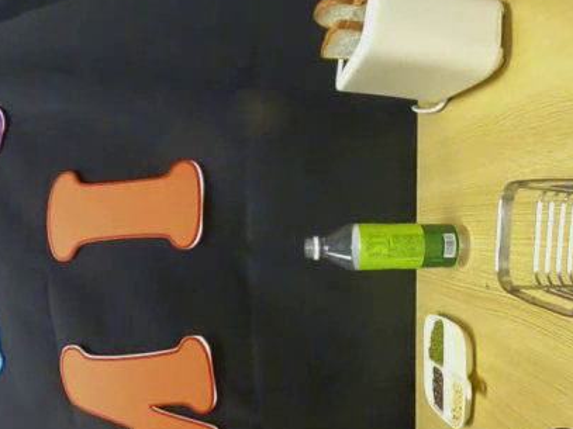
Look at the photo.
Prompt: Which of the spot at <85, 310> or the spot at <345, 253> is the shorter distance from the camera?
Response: spot at <345, 253>

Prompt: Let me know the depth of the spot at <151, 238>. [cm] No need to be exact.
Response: 74

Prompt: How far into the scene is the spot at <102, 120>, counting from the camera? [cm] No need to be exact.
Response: 75

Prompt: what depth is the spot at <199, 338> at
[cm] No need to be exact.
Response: 73

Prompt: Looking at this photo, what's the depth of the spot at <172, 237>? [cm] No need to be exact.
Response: 74

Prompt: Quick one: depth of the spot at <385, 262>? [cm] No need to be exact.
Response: 50

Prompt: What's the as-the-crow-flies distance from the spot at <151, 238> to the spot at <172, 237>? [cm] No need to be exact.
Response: 4

